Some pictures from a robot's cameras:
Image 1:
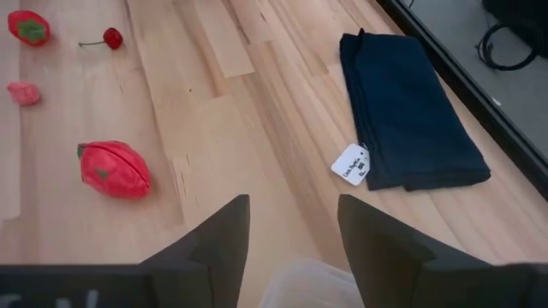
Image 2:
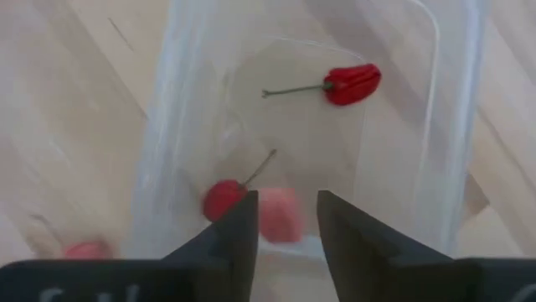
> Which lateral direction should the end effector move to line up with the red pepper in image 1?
left
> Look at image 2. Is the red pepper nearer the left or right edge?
right
